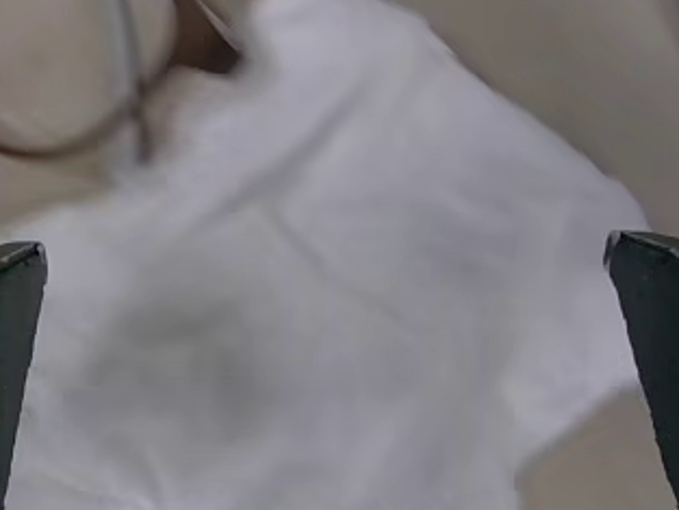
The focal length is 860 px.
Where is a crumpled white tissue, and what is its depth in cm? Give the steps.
Pixel: (259, 374)
Edges: (35, 219), (519, 504)
Size in pixels = sqrt((519 - 35)^2 + (504 - 219)^2) = 562 px
Physical size: about 8.7 cm
Depth = focal length * physical size / size in pixels = 860 * 8.7 / 562 = 13.3 cm
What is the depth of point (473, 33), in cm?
14.3
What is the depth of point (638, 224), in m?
0.14
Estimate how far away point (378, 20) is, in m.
0.14
